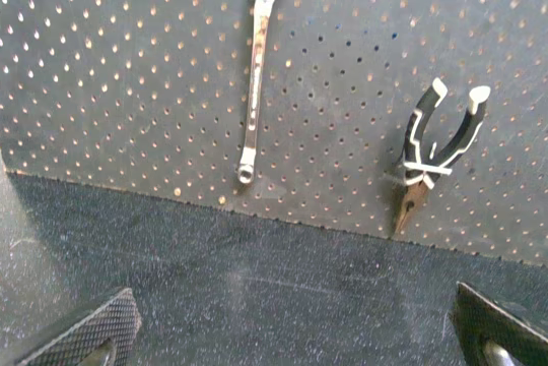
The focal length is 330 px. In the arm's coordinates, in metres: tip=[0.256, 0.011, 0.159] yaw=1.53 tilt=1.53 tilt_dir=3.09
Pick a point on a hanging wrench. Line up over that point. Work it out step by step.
Hanging wrench: pixel (256, 92)
Spot straight below the gripper: below the picture
Error right in the picture ≈ -0.045 m
Error up in the picture ≈ 0.250 m
Picture right, in the arm's axes = (cos(yaw), sin(yaw)) = (cos(1.53), sin(1.53)) = (0.041, 0.999)
Picture up, in the arm's axes = (-sin(yaw), cos(yaw)) = (-0.999, 0.041)
Move = error right * picture right + error up * picture up = -0.045 * (0.041, 0.999) + 0.250 * (-0.999, 0.041) = (-0.252, -0.035) m
Goal = tip + move = (0.256, 0.011) + (-0.252, -0.035) = (0.004, -0.024) m
Length of the move = sqrt((-0.252)^2 + (-0.035)^2) = 0.254 m
Already lined up (within 0.02 m)? 0.254 >= 0.02, so no
